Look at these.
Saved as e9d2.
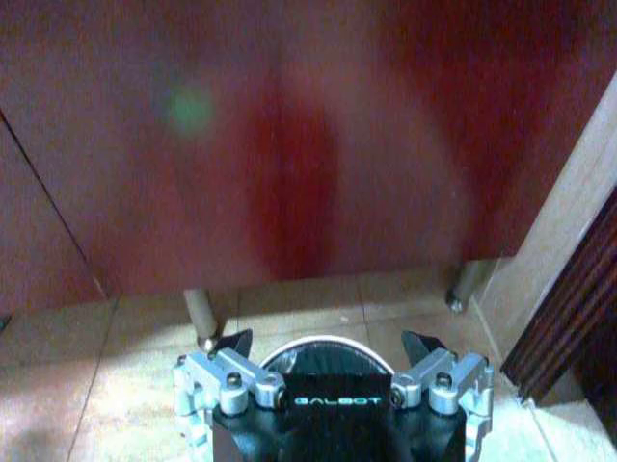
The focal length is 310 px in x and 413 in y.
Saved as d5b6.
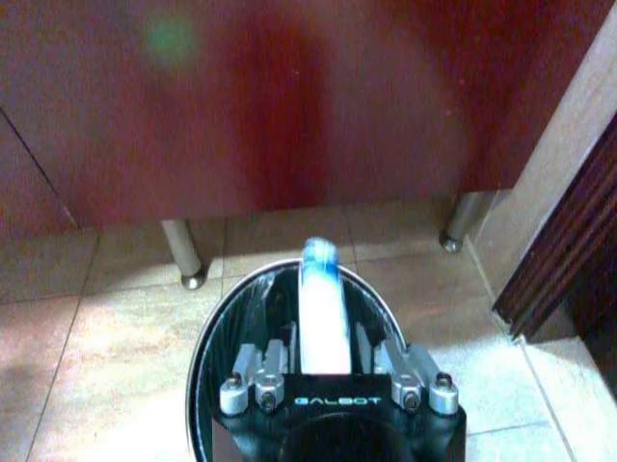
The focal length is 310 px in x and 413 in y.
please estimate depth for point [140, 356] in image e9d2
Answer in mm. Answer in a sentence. The depth at point [140, 356] in image e9d2 is 705 millimeters.
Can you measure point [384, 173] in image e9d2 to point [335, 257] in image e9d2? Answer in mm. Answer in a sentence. The straight-line distance between point [384, 173] in image e9d2 and point [335, 257] in image e9d2 is 149 millimeters.
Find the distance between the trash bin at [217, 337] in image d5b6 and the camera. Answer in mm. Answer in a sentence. The trash bin at [217, 337] in image d5b6 has a depth from the camera of 291 millimeters.
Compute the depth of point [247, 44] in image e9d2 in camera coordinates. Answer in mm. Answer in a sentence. The depth of point [247, 44] in image e9d2 is 357 millimeters.
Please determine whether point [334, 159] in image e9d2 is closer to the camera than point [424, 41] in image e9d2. No
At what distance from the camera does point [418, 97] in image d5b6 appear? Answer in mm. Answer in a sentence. Looking through the camera, point [418, 97] in image d5b6 is about 451 millimeters away.
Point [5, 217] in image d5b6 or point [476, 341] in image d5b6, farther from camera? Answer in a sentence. Ranking point [5, 217] in image d5b6 and point [476, 341] in image d5b6 by depth, the farther comes out as point [476, 341] in image d5b6.
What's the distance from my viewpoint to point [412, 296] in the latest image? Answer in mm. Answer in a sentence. Point [412, 296] in the latest image appears at a camera distance of 681 millimeters.
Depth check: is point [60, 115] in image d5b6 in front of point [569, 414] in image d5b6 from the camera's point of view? Yes
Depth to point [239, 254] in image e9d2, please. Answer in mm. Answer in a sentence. The estimated depth of point [239, 254] in image e9d2 from the camera is 531 millimeters.
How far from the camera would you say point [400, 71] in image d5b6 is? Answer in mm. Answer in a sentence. The distance between the camera and point [400, 71] in image d5b6 comes out to 424 millimeters.
